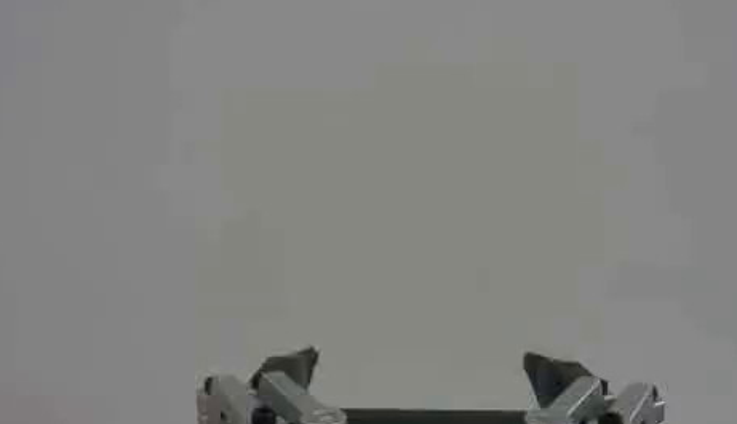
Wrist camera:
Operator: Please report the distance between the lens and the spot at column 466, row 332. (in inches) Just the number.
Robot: 16.6
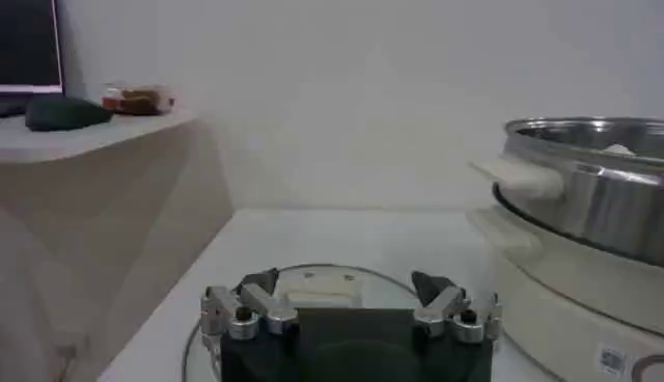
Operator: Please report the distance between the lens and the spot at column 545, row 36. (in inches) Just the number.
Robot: 23.7
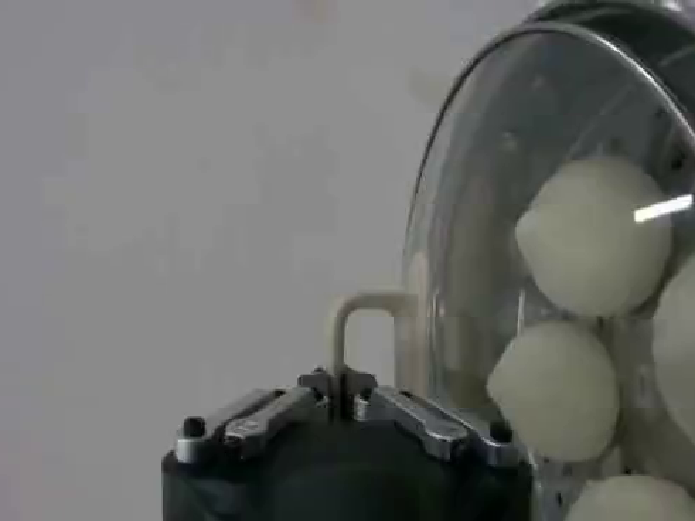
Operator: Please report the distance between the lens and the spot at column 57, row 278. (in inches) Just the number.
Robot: 20.7
